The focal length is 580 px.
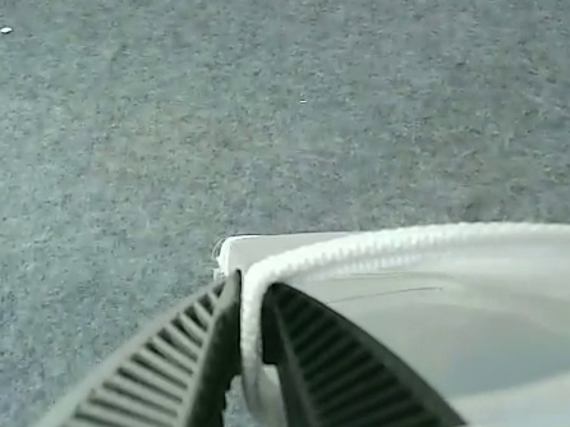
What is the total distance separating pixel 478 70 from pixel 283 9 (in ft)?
0.535

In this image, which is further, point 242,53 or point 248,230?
point 242,53

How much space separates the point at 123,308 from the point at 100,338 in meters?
0.019

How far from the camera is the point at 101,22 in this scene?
1.549 feet

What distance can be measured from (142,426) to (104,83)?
0.392 m

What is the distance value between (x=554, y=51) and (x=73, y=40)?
0.369 metres

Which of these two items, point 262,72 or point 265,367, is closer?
point 265,367

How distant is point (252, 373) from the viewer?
12.0cm

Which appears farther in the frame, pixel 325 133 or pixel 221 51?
pixel 221 51

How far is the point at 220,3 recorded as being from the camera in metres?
0.472

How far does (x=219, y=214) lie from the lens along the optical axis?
1.179ft

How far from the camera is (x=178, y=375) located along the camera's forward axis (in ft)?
0.303

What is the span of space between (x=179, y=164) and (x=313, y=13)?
0.172 m

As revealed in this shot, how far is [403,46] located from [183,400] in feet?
1.265

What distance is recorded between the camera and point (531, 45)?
0.414 m

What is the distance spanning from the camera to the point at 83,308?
1.090 feet

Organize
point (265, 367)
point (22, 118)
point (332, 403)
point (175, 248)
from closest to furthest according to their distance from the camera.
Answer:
1. point (332, 403)
2. point (265, 367)
3. point (175, 248)
4. point (22, 118)

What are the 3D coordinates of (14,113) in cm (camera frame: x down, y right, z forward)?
(-7.3, -19.7, 42.6)

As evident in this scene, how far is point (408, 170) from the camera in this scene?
14.31 inches

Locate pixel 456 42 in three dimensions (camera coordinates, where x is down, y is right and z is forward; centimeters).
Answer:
(-12.7, 12.8, 42.2)

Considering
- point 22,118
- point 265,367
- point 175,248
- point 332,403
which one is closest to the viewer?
point 332,403

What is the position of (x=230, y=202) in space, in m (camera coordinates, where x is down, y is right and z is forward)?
(-0.007, -0.034, 0.364)

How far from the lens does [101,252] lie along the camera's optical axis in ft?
1.154
